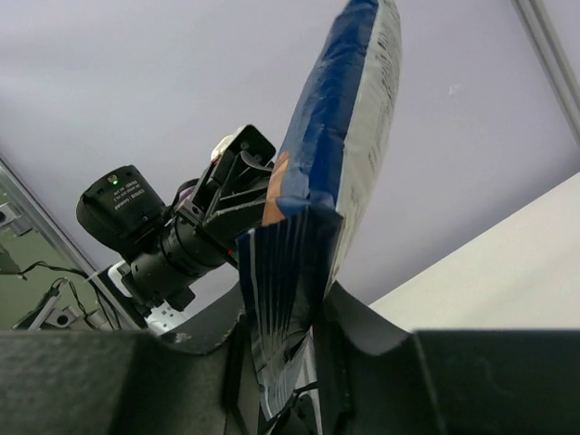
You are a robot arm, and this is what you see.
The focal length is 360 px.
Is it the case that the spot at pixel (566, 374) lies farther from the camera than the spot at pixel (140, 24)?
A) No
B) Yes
A
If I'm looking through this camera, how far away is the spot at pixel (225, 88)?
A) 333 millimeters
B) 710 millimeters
B
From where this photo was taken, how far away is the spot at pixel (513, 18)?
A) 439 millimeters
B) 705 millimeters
B
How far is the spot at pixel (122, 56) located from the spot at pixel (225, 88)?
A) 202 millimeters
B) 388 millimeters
A
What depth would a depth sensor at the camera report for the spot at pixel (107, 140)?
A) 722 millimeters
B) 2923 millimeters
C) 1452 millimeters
A
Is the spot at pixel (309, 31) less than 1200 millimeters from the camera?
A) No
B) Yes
B
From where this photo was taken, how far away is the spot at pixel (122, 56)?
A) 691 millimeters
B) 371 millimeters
A
